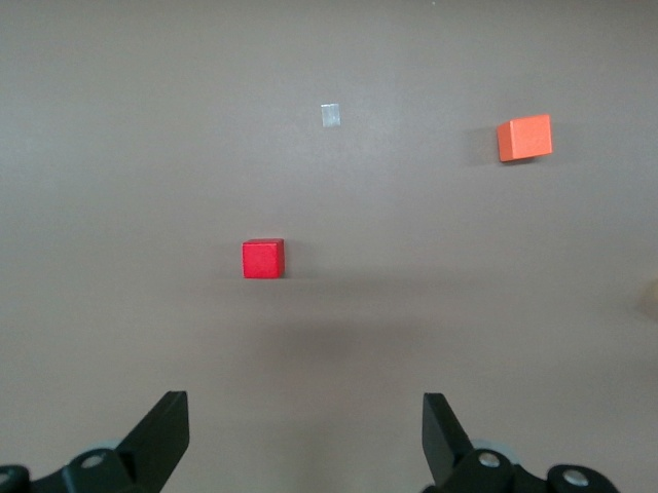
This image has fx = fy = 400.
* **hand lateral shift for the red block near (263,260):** 8cm left
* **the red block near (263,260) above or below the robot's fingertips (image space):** above
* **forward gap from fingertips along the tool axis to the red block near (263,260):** 37cm
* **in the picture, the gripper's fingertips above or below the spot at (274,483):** above
